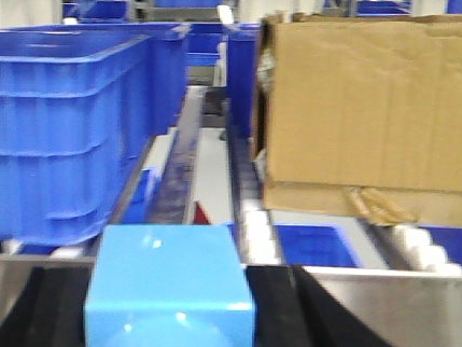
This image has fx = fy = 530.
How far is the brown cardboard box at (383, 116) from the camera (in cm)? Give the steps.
True size ~ 19.4 cm
Edges: (383, 18), (383, 222)
Size in pixels = 222 - 18 = 204 px
Distance = focal length * true size / size in pixels = 530 * 19.4 / 204 = 50.4 cm
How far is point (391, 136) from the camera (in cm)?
49.2
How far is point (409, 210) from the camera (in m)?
0.511
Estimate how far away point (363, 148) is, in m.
0.501
